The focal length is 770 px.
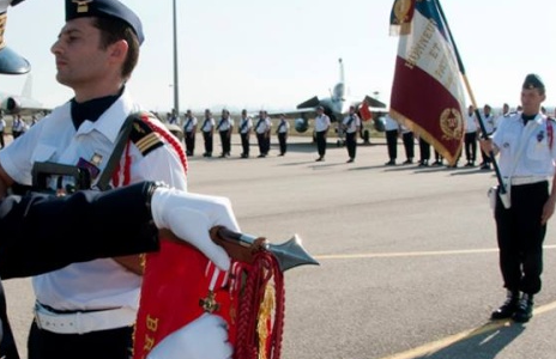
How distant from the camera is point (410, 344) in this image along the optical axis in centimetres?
579

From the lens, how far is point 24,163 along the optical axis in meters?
3.33

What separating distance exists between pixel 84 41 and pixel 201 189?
44.9 ft

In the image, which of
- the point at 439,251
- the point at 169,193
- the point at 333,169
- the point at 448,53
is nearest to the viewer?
the point at 169,193

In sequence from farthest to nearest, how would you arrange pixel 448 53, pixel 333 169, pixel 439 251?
1. pixel 333 169
2. pixel 439 251
3. pixel 448 53

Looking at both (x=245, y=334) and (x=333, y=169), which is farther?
(x=333, y=169)

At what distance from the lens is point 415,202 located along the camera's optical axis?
14.7m

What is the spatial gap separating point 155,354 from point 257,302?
0.25 meters

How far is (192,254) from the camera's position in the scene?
194 centimetres

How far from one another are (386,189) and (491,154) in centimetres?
1051

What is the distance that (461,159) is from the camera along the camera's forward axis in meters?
28.6

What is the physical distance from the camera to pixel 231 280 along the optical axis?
177 cm

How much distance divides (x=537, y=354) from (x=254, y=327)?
14.9 ft

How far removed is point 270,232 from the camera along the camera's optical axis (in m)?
10.8

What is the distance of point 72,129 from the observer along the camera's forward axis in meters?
3.15

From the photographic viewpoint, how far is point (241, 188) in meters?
17.1

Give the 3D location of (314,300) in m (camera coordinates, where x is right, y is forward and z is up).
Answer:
(0.32, 6.89, -1.09)

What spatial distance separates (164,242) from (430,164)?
24216mm

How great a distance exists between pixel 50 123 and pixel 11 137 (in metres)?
42.0

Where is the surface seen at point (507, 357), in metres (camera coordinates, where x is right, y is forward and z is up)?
(1.61, 5.60, -1.26)

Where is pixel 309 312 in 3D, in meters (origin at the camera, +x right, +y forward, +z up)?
(0.26, 6.49, -1.12)

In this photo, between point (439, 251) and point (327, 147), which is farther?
point (327, 147)

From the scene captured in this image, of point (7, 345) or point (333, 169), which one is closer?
point (7, 345)
